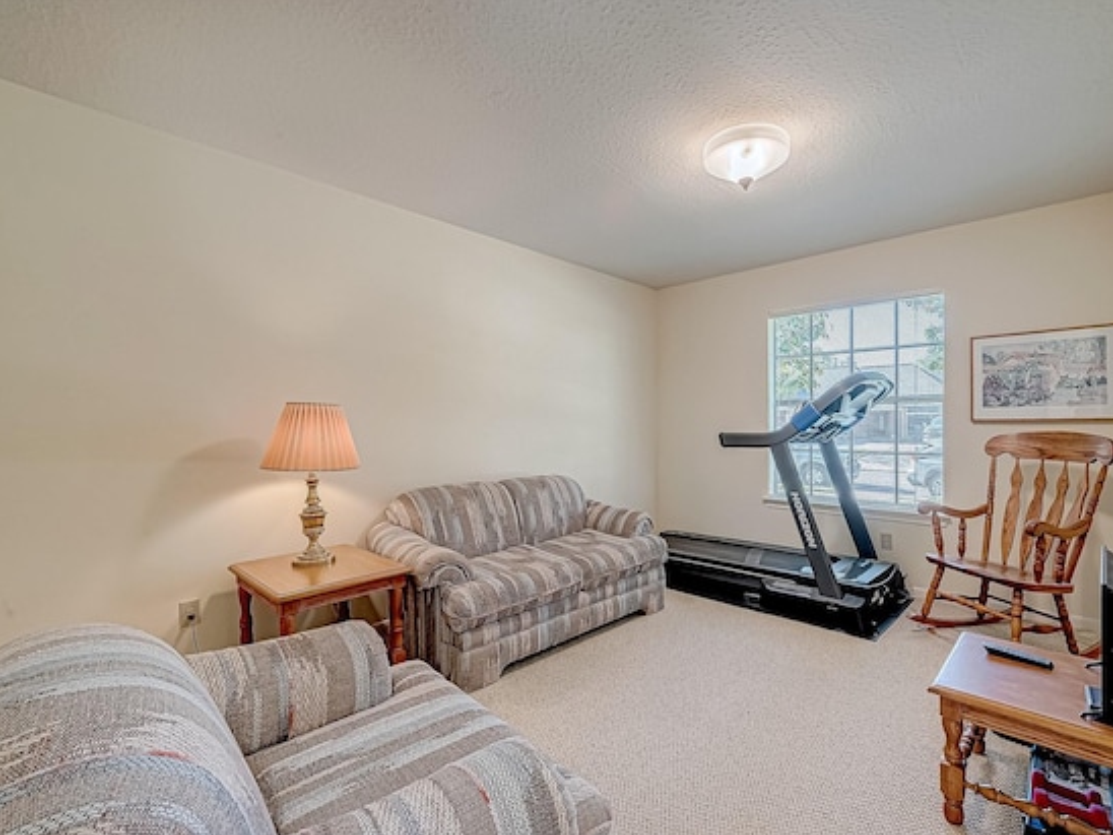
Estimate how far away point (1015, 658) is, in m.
1.744
